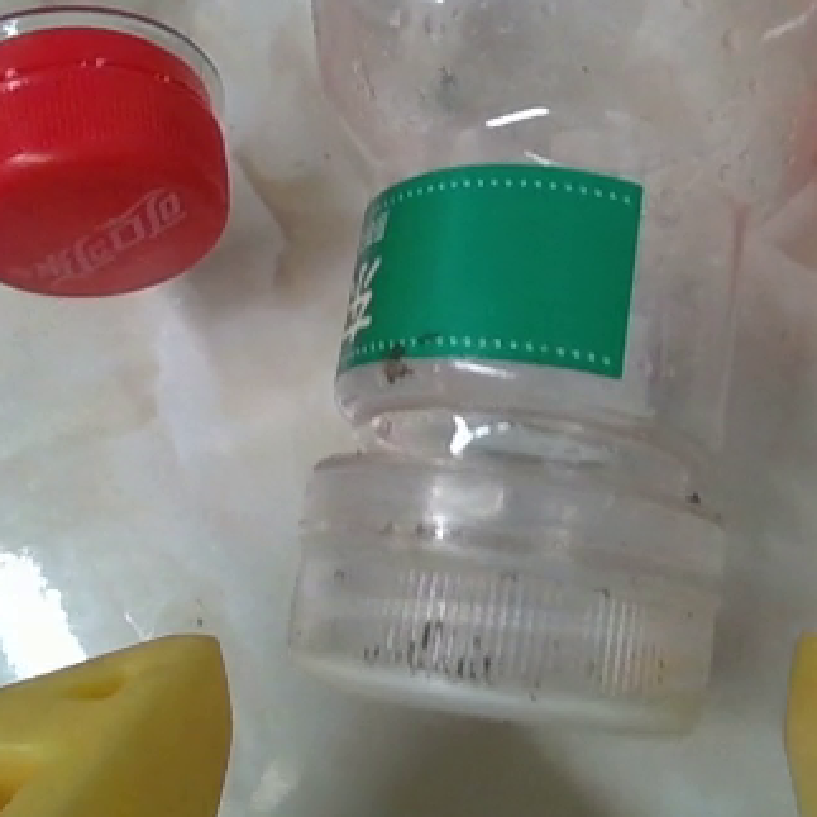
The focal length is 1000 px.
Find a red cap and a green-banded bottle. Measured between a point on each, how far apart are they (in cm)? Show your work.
Red cap: pixel (77, 160), depth: about 9.9 cm
Green-banded bottle: pixel (497, 269), depth: about 8.6 cm
Gap across the image: about 4.4 cm
Depth gap = 9.9 - 8.6 = 1.3 cm
Straight-line distance = sqrt(gap across the image^2 + depth gap^2) = sqrt(4.4^2 + 1.3^2) = 4.6 cm
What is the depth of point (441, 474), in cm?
8.2
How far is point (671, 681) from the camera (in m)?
0.084
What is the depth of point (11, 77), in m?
0.101
